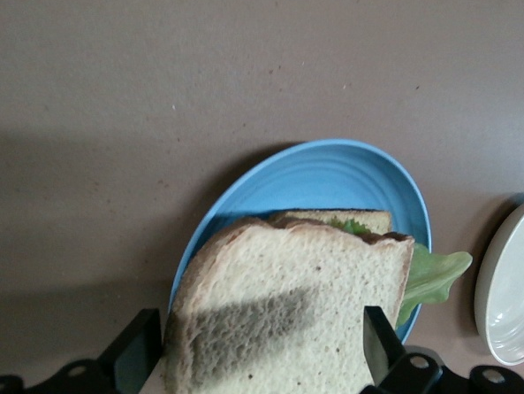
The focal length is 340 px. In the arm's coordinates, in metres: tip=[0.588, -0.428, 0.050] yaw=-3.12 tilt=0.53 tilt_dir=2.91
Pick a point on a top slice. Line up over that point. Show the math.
Top slice: pixel (284, 314)
Where the gripper would land: (261, 312)
Gap right in the image ≈ 0.013 m
Gap up in the image ≈ -0.005 m
Image right, in the arm's axes = (cos(yaw), sin(yaw)) = (cos(-3.12), sin(-3.12)) = (-1.000, -0.022)
Image up, in the arm's axes = (-sin(yaw), cos(yaw)) = (0.022, -1.000)
Move = gap right × image right + gap up × image up = 0.013 × (-1.000, -0.022) + (-0.005) × (0.022, -1.000) = (-0.013, 0.005) m
Target = tip + move = (0.588, -0.428) + (-0.013, 0.005) = (0.575, -0.423) m
Length of the move = √((-0.013)² + 0.005²) = 0.014 m
Lined up already (within 0.02 m)? 0.014 < 0.02, so yes
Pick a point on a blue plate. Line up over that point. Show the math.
Blue plate: pixel (336, 176)
Where the gripper would land: (261, 312)
Gap right in the image ≈ 0.080 m
Gap up in the image ≈ 0.051 m
Image right, in the arm's axes = (cos(yaw), sin(yaw)) = (cos(-3.12), sin(-3.12)) = (-1.000, -0.022)
Image up, in the arm's axes = (-sin(yaw), cos(yaw)) = (0.022, -1.000)
Move = gap right × image right + gap up × image up = 0.080 × (-1.000, -0.022) + 0.051 × (0.022, -1.000) = (-0.079, -0.053) m
Target = tip + move = (0.588, -0.428) + (-0.079, -0.053) = (0.509, -0.481) m
Length of the move = √((-0.079)² + (-0.053)²) = 0.095 m
Lined up already (within 0.02 m)? 0.095 ≥ 0.02, so no
